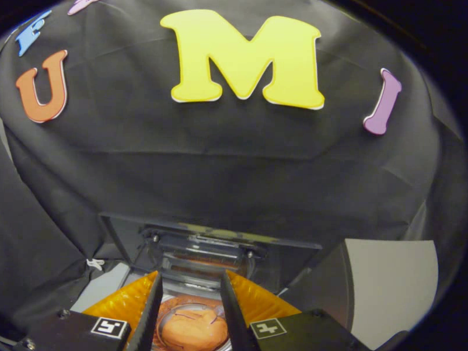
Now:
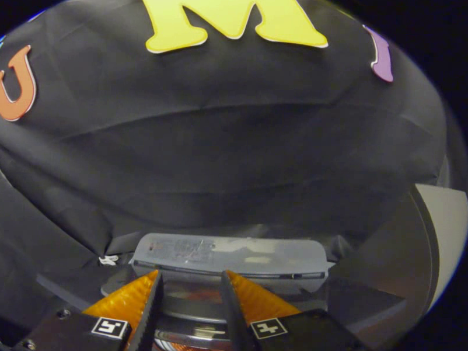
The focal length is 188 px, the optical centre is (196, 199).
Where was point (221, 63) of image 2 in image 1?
[227, 118]
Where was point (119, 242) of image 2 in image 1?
[108, 248]
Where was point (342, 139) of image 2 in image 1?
[319, 188]
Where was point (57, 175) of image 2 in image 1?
[66, 180]
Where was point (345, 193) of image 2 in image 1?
[317, 232]
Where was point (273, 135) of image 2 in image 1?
[258, 181]
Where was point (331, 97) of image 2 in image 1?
[315, 153]
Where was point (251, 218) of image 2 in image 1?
hidden
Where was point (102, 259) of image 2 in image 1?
[89, 261]
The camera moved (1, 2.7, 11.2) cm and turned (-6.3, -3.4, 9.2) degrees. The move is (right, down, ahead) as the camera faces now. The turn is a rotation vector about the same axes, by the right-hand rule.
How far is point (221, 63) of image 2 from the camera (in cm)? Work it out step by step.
Match in image 1: (227, 118)
Lens distortion: too large to triangulate
Depth by eye ≈ 26.7 cm
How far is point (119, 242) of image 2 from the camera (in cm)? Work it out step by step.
Match in image 1: (108, 248)
Lens distortion: too large to triangulate
Depth by eye ≈ 105.5 cm
